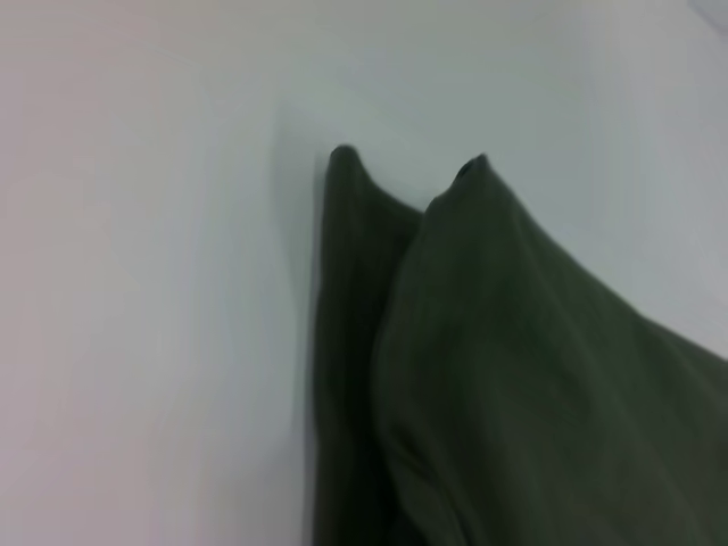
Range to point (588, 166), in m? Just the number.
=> 0.468
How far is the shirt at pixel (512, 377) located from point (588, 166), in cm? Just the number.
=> 27.3
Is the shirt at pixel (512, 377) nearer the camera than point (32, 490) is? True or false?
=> False.
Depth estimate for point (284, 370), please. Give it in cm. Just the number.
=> 22.7
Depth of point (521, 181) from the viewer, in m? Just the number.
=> 0.398
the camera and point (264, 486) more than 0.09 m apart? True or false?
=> True.
